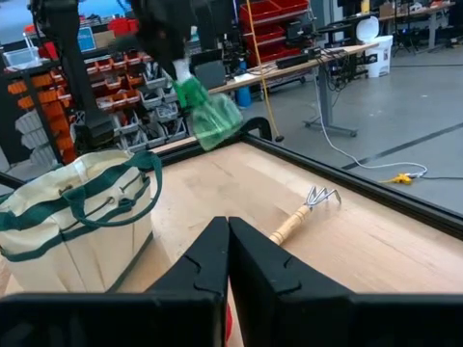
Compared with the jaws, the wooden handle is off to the right.
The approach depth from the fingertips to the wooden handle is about 10.8 inches.
